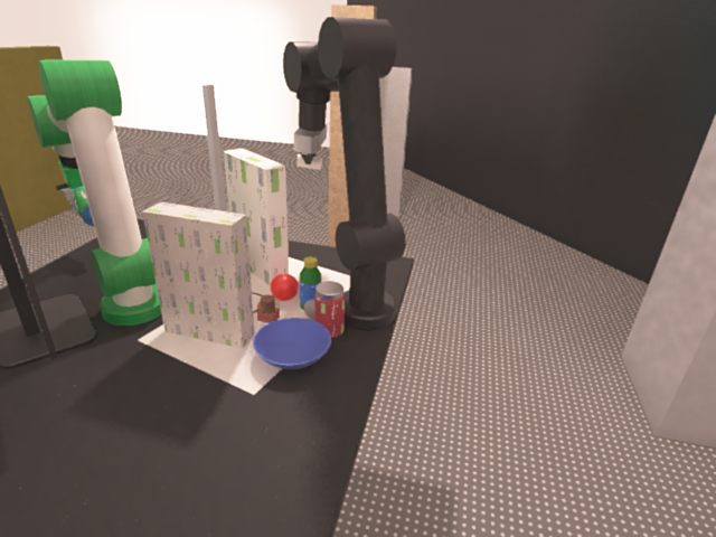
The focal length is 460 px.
Is the spot at <140, 267> more distant from the camera than 40 centimetres?

yes

Which is nearest the camera out of the spot at <439, 275> and the bowl at pixel <292, 342>?

the bowl at pixel <292, 342>

From the camera's point of view, is the box at pixel <201, 272> or the bottle at pixel <309, 281> farther away?

the bottle

